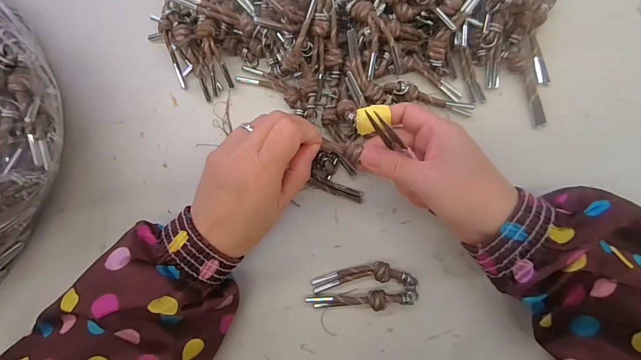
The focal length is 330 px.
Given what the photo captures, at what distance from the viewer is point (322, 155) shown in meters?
0.293

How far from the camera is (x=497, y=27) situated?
282mm

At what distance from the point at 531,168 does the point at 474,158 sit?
11.5 centimetres

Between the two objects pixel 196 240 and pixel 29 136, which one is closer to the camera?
pixel 196 240

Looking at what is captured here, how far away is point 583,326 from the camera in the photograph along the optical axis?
0.718 ft

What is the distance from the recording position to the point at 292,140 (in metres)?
0.208

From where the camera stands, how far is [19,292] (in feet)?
1.039

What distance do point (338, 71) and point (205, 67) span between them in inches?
4.96

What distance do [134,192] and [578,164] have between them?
0.406 m

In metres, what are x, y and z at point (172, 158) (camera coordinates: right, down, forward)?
(-0.144, -0.021, 0.317)

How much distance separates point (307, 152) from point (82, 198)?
0.236 metres

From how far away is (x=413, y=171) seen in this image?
227mm

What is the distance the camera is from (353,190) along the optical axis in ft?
0.981

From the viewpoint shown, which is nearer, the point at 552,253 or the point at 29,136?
the point at 552,253

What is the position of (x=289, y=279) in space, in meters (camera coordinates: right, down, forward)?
(-0.028, 0.089, 0.292)

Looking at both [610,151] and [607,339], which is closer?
[607,339]

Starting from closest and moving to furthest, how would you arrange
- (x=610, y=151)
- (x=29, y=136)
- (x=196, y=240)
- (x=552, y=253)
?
(x=552, y=253)
(x=196, y=240)
(x=29, y=136)
(x=610, y=151)

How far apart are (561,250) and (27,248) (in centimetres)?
43.8

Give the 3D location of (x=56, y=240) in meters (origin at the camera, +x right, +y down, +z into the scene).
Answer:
(-0.255, 0.059, 0.316)

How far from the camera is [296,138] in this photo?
0.209 m

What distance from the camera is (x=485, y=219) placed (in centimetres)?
21.1

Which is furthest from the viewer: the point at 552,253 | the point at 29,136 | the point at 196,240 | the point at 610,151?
the point at 610,151

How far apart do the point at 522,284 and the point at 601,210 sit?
67 mm
